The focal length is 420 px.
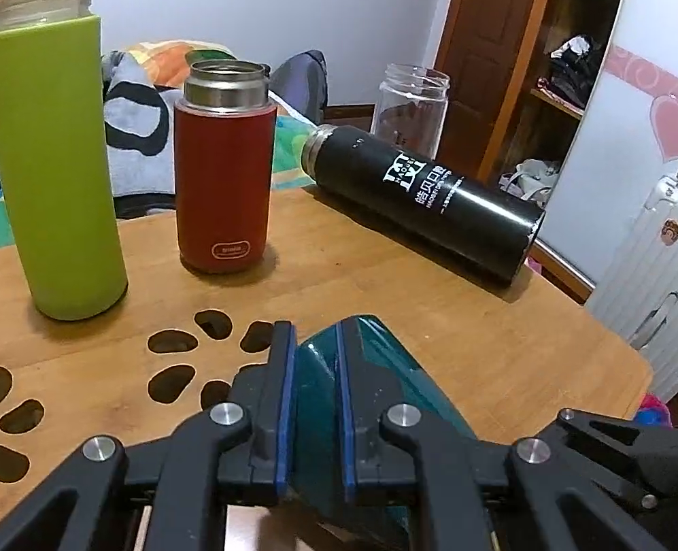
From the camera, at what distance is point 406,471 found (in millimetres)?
72

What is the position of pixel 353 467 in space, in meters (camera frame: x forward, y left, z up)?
(0.074, -0.003, -0.037)

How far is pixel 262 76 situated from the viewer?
0.696ft

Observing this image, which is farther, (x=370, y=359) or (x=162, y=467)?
(x=370, y=359)

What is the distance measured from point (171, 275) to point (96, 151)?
0.330 ft

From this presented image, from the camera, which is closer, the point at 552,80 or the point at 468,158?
the point at 552,80

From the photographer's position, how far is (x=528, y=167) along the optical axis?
158.9cm

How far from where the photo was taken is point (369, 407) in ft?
0.29

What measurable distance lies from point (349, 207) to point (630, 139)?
4.055 ft

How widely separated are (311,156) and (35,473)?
0.31 m

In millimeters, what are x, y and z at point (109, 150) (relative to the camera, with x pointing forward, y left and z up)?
(407, 260, 136)

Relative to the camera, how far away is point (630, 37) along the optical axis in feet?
3.08

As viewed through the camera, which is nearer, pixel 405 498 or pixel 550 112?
pixel 405 498

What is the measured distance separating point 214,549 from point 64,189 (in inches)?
7.07

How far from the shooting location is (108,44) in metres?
1.27

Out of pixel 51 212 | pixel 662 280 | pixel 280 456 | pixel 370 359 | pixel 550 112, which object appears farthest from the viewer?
pixel 550 112

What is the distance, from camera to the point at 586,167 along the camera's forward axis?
123.8cm

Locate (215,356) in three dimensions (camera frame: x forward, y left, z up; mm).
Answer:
(212, 65, -44)

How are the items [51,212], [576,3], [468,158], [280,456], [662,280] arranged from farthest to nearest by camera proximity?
[468,158] → [576,3] → [662,280] → [51,212] → [280,456]

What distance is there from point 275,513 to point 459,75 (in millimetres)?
2508

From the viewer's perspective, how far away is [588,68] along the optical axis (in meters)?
1.22

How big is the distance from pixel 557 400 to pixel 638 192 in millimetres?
1267

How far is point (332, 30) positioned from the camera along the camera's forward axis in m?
1.83
